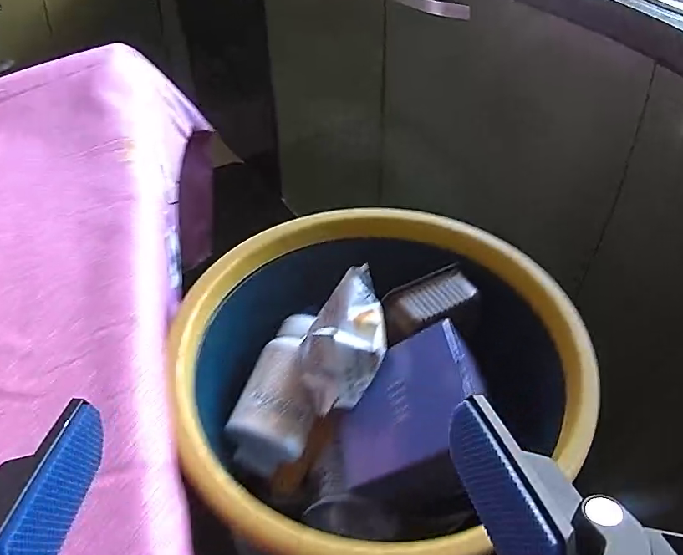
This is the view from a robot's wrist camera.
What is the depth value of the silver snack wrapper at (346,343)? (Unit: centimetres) 27.3
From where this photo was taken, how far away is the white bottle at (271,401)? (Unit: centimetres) 27.9
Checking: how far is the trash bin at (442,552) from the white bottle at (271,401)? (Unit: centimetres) 13.0
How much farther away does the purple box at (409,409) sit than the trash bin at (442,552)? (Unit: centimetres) 7.6
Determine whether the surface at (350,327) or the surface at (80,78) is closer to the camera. surface at (350,327)
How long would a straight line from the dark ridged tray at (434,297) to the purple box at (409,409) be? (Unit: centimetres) 7.9
